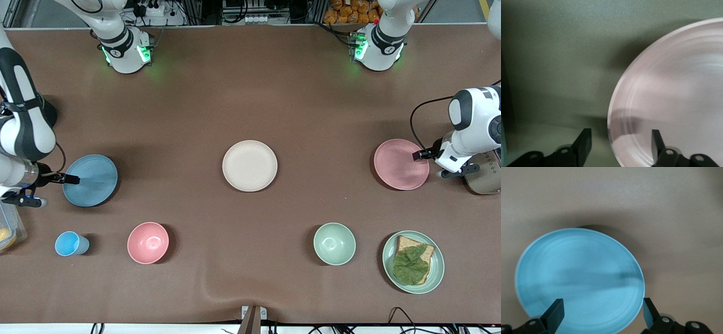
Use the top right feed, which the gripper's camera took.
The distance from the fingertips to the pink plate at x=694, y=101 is 87 mm.
